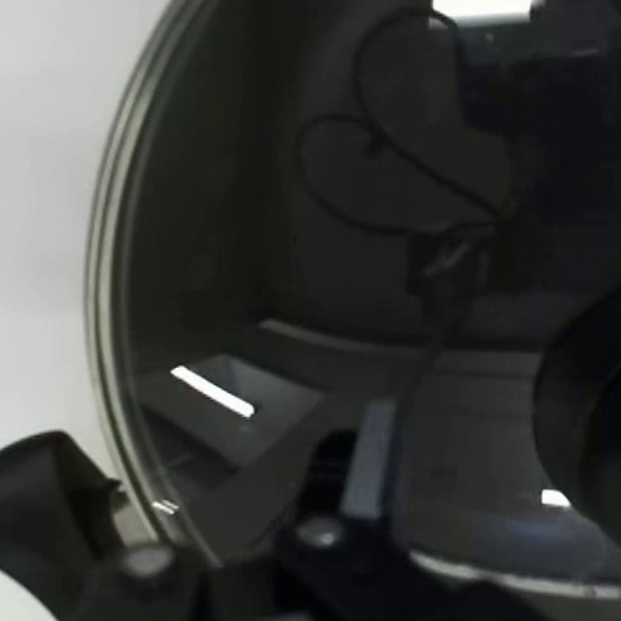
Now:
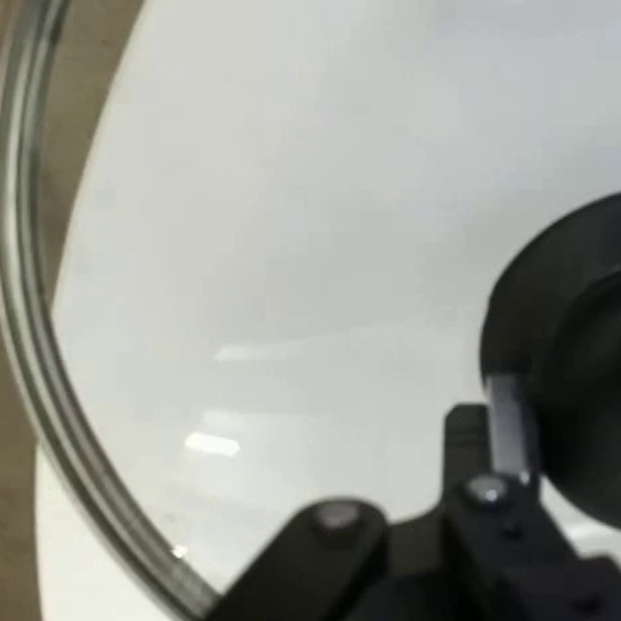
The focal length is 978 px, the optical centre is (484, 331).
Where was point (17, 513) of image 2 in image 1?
out of view
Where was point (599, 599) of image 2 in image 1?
on the gripper
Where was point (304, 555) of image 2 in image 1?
on the gripper
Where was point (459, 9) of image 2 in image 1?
out of view
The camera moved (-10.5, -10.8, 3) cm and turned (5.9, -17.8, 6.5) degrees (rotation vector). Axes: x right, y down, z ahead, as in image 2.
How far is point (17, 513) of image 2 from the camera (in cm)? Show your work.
Same point in image 1: out of view, so can't triangulate
Depth ≈ 136.4 cm
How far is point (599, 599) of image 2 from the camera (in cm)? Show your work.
Same point in image 1: it moves with the camera, so can't triangulate
Depth ≈ 9.8 cm
